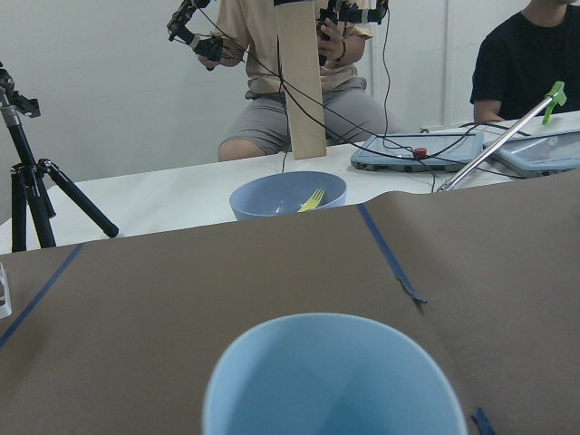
[INFO] estimated depth of the spot at (575, 377): 0.29 m
[INFO] the spot at (294, 200) camera depth: 0.78 m
[INFO] farther from lens, the spot at (360, 109) or the spot at (286, 30): The spot at (360, 109)
[INFO] distance the spot at (360, 109) to the spot at (294, 200): 0.75 m
[INFO] viewer distance to the spot at (345, 221): 0.56 m
[INFO] the spot at (565, 178) depth estimate: 0.60 m
[INFO] sensor-to-spot at (530, 197) distance: 0.56 m
